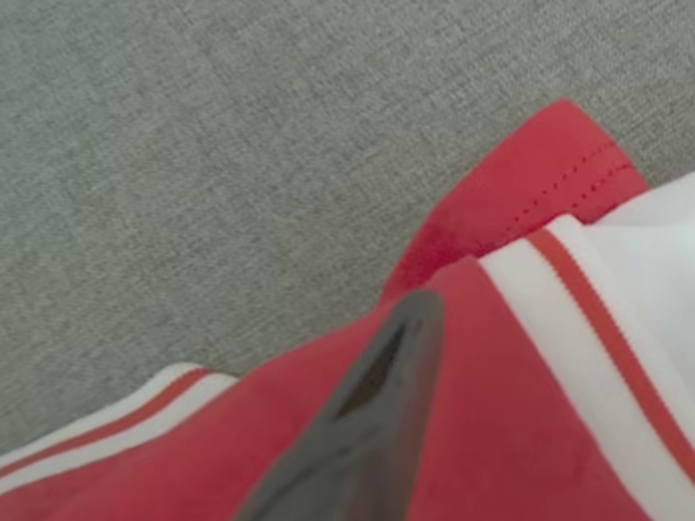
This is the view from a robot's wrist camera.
Question: Range to the surface at (85, 344)?
a) 5.1cm
b) 31.6cm
c) 17.2cm
d) 9.3cm
Answer: c

Question: Range to the surface at (544, 37)?
a) 16.4cm
b) 9.6cm
c) 28.1cm
d) 48.0cm
Answer: a

Question: Range to the surface at (628, 5)?
a) 56.7cm
b) 16.1cm
c) 30.2cm
Answer: b

Question: Range to the surface at (260, 335)?
a) 11.3cm
b) 7.8cm
c) 16.3cm
d) 23.6cm
Answer: c

Question: Range to the surface at (131, 359)?
a) 27.6cm
b) 16.9cm
c) 10.3cm
Answer: b

Question: Range to the surface at (573, 397)?
a) 11.2cm
b) 7.9cm
c) 5.5cm
d) 15.9cm
Answer: a

Question: How far away does the surface at (163, 278) sit from the point where this was shot?
a) 25.9cm
b) 17.1cm
Answer: b

